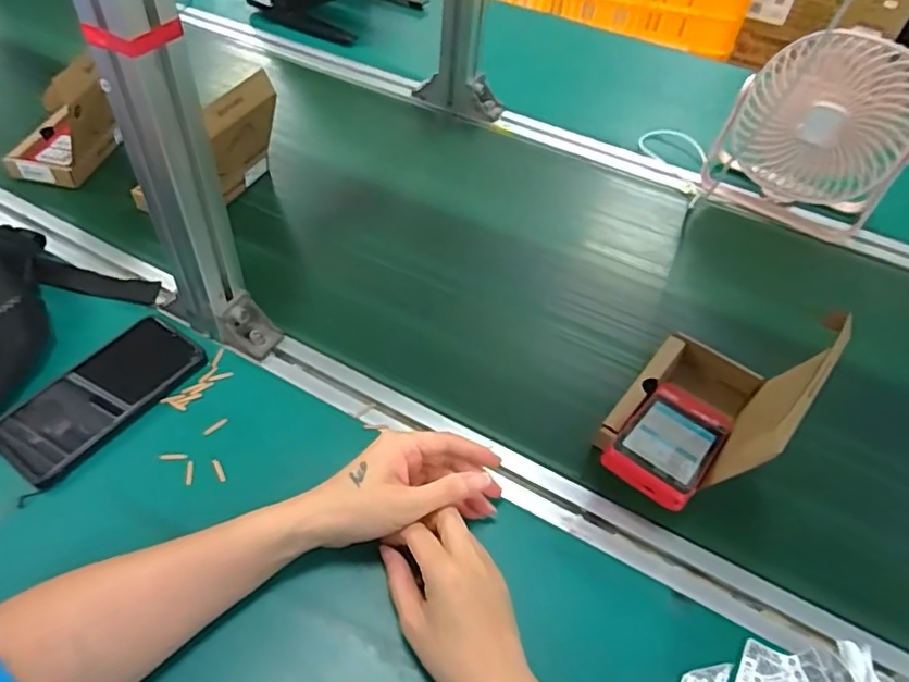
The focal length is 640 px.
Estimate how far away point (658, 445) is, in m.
0.47
